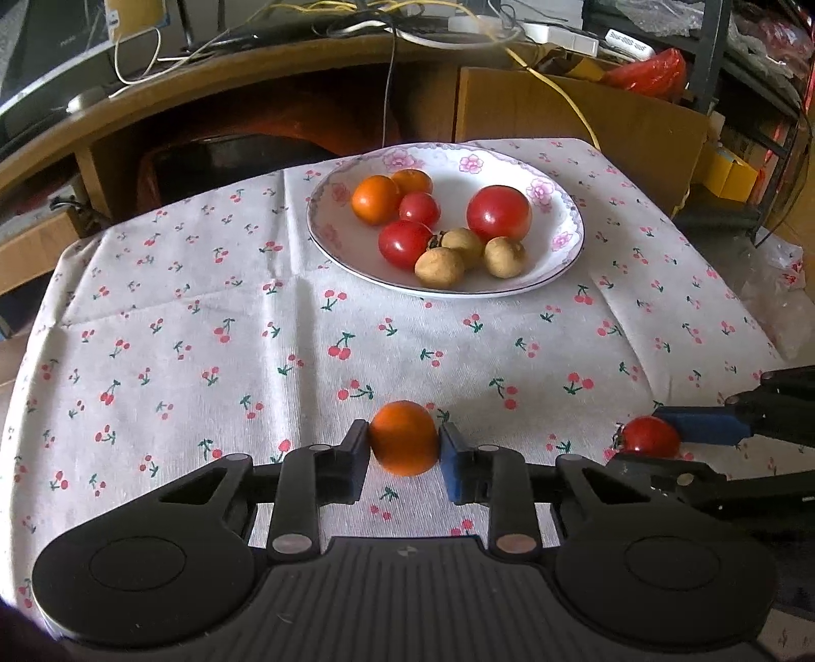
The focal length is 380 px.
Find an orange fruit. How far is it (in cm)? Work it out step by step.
Position in the image: (403, 435)
Opposite edges: (396, 401), (410, 475)
Span in pixels = √((410 − 396)² + (475 − 401)²) = 75 px
Actual span ≈ 2.9 cm
Distance = focal length × actual span ÷ span in pixels = 380 × 2.9 ÷ 75 = 14.7 cm
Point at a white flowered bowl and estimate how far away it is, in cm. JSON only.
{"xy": [459, 171], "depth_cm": 29.1}
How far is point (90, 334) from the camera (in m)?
0.21
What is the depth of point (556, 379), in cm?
19.3
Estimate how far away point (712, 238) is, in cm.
72.0
